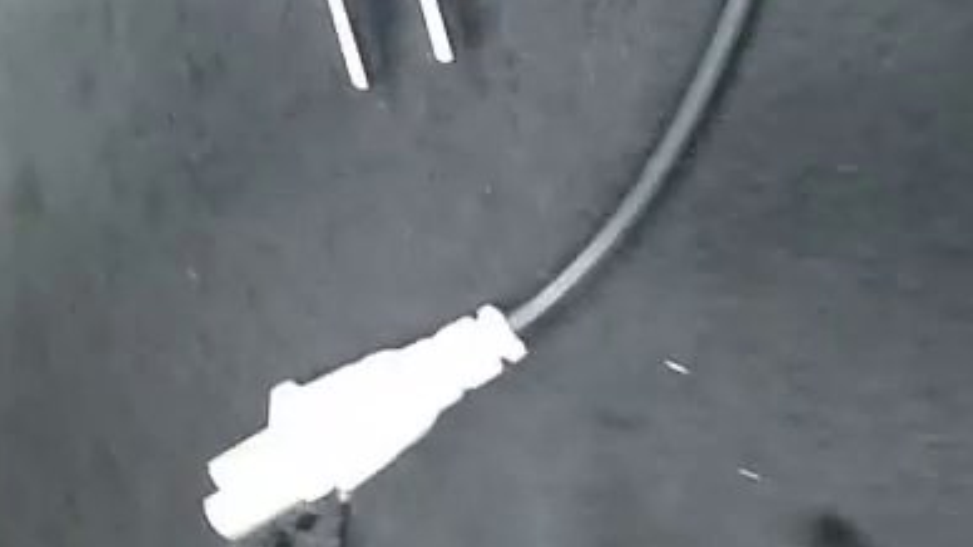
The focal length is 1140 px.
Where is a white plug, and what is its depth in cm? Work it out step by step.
Location: (337, 430)
Edge pixels: (341, 369), (381, 469)
Size in the image = √((381 - 341)² + (469 - 369)²) = 108 px
Real size ≈ 1.8 cm
Distance from the camera = focal length · real size / size in the image = 1140 · 1.8 / 108 = 19.0 cm
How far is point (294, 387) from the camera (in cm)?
18.5
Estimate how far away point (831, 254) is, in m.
0.163
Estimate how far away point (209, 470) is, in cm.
19.3
